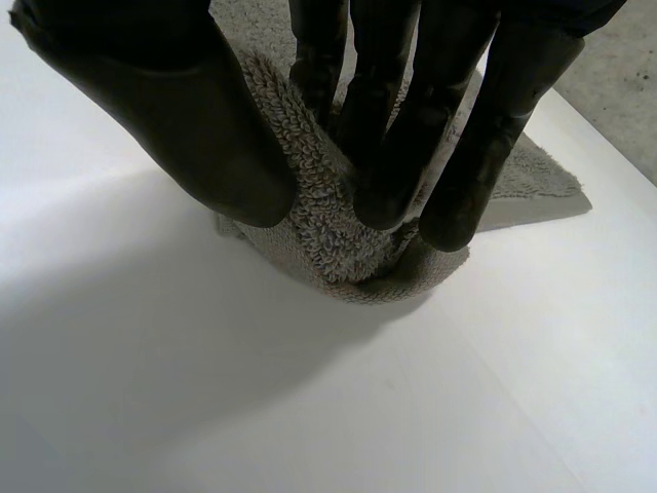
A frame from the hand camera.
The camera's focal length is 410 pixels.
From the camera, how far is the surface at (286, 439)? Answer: 109 mm.
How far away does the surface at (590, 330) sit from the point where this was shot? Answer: 209 mm.
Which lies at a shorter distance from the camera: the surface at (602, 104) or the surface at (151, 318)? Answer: The surface at (151, 318).
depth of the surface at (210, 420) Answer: 104 mm.
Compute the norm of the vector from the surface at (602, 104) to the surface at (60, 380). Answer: 669 mm.
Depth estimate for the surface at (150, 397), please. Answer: 101 mm.
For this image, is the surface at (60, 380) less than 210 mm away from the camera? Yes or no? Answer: Yes.
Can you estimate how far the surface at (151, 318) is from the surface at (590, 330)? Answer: 212 mm.
